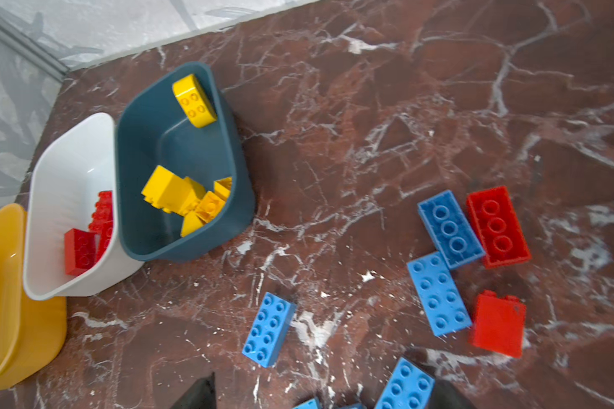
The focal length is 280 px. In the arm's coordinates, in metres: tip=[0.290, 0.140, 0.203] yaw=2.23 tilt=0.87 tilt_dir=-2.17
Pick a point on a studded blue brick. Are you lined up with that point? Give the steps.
Studded blue brick: at (450, 231)
Going straight down, the gripper lands at: (386, 357)
Error right in the picture ≈ 0.070 m
Error up in the picture ≈ 0.105 m
Picture right, in the arm's axes = (cos(yaw), sin(yaw)) = (cos(2.23), sin(2.23)) = (-0.612, 0.790)
Picture up, in the arm's axes = (-sin(yaw), cos(yaw)) = (-0.790, -0.612)
Move = error right × picture right + error up × picture up = 0.070 × (-0.612, 0.790) + 0.105 × (-0.790, -0.612) = (-0.126, -0.009) m
New position = tip + move = (0.290, 0.140) + (-0.126, -0.009) = (0.164, 0.131) m
Length of the move = √((-0.126)² + (-0.009)²) = 0.126 m
Lined up (within 0.02 m)? 0.126 ≥ 0.02, so no
